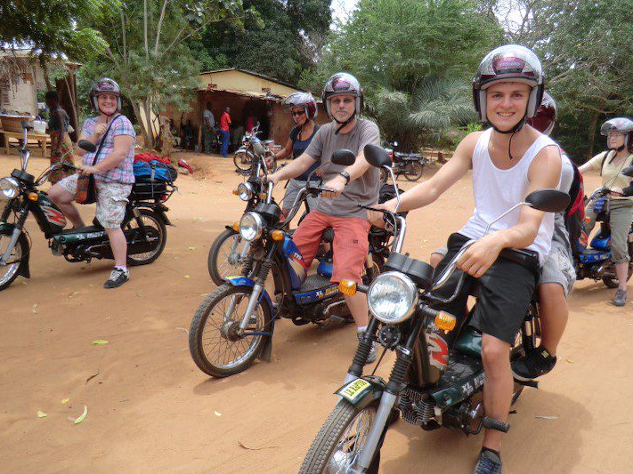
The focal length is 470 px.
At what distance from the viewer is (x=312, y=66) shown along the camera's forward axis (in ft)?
96.3

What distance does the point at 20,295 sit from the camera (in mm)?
4687

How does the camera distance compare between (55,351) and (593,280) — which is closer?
(55,351)

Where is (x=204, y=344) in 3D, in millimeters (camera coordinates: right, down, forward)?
(-869, 838, 3674)

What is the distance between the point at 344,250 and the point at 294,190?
223 cm

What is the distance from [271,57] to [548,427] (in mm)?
26199

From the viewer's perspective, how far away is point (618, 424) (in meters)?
2.89

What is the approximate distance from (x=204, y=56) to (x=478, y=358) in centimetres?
2596

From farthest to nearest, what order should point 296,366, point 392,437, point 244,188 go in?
point 244,188 > point 296,366 > point 392,437

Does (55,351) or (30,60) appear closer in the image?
(55,351)

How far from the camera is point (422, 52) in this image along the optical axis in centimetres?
1829

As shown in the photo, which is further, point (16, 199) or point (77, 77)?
point (77, 77)

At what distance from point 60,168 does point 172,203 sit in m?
4.97

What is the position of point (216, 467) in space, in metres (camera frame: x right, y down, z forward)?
(-0.52, 1.20, 2.46)

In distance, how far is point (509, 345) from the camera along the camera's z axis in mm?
2239

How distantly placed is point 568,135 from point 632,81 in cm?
568

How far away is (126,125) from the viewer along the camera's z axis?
4.87 metres

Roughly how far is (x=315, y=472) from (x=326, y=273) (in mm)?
2235

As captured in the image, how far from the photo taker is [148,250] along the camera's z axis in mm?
5665

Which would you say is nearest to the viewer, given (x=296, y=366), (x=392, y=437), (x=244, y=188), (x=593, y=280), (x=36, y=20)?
(x=392, y=437)

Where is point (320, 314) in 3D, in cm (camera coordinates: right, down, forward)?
(4, 62, 374)

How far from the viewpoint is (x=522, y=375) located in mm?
2632

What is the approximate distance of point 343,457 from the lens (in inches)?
79.3
